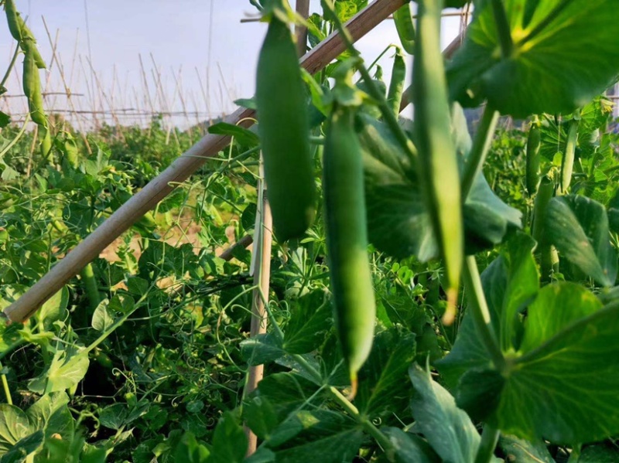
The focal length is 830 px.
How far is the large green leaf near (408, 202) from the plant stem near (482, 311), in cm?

about 4.6 cm

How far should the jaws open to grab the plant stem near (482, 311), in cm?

about 0.6 cm

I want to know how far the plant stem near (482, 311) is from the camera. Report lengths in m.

about 0.283 m

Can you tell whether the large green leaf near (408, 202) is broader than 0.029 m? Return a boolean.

true

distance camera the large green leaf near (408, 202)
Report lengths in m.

about 0.294 m

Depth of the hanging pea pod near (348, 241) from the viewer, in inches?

about 8.9 in

